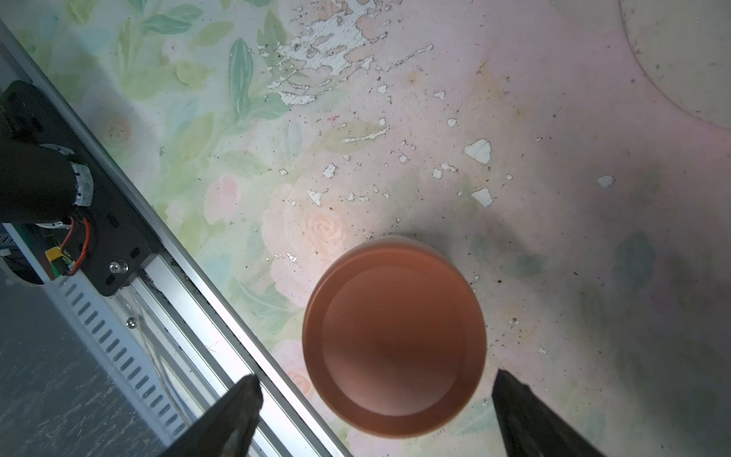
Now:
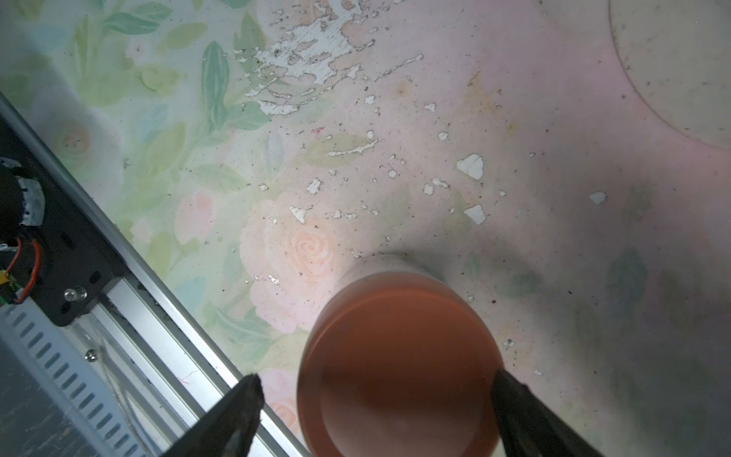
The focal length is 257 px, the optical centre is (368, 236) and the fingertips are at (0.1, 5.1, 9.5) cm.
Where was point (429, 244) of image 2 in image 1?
[437, 226]
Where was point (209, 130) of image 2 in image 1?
[235, 119]
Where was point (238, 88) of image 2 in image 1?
[261, 81]
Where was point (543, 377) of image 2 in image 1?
[548, 356]
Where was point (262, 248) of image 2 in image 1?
[281, 228]
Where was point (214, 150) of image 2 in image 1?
[239, 138]
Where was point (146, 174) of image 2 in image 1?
[178, 160]
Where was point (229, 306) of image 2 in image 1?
[251, 282]
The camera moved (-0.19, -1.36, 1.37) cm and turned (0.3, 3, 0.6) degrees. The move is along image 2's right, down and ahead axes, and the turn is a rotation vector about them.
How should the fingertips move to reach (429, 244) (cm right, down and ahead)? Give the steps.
Match in image 1: (437, 226)
Lens distortion: small
With the camera's turn undone = (437, 226) rotated by (-0.3, -3, -0.6) degrees = (423, 227)
Shift in y = 227 - 244 = -17 px
Pixels from centre = 227 - 236 = -9 px
Depth = (focal length · move down - pixels from centre · move ahead) / shift = (257 · (-1.36) - (-9) · 1.37) / (-17) = (-349.52 - (-12.33)) / (-17) = -337.19 / (-17) = 19.8 cm
Right of the camera = (x - centre x) · depth / focal length = (429 - 368) · 19.8 / 257 = 4.7 cm
Down from the camera = (y - centre y) · depth / focal length = (244 - 236) · 19.8 / 257 = 0.6 cm
Offset = (right, down, depth) - fingertips = (4.7, 0.6, 19.8) - (0.1, 5.1, 9.5) = (4.6, -4.5, 10.3) cm
Would the fingertips close on that exact spot? no
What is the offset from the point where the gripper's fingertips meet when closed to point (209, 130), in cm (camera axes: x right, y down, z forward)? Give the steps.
Match in image 1: (235, 119)
Lens distortion: small, but non-square pixels can throw off triangulation
Estimated depth ≈ 21.2 cm
Right of the camera ≈ -13.2 cm
Down from the camera ≈ -8.2 cm
Offset = (right, down, depth) - fingertips = (-13.2, -8.2, 21.2) - (0.1, 5.1, 9.5) = (-13.3, -13.3, 11.7) cm
Would the fingertips close on that exact spot? no
